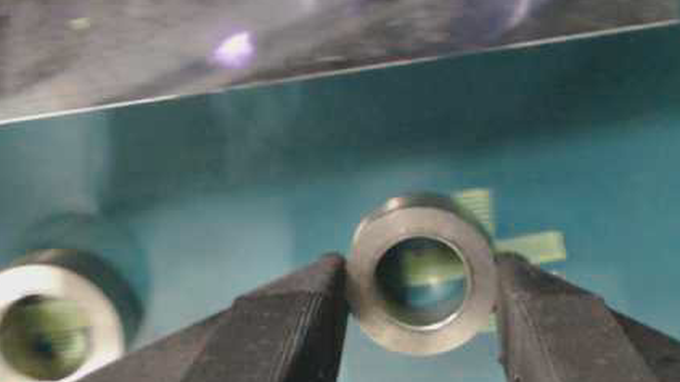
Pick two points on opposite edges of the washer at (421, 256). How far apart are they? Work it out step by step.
True span: about 2.5 cm
Edges: (421, 195), (421, 355)
Span in pixels = 355 - 195 = 160 px
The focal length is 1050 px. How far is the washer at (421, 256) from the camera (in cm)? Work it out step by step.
Distance = focal length * true span / span in pixels = 1050 * 2.5 / 160 = 16.4 cm
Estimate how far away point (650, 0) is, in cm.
14.0
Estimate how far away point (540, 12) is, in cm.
14.0
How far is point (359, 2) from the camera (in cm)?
13.9
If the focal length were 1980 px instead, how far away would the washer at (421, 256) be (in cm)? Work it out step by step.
Distance = focal length * true span / span in pixels = 1980 * 2.5 / 160 = 30.9 cm
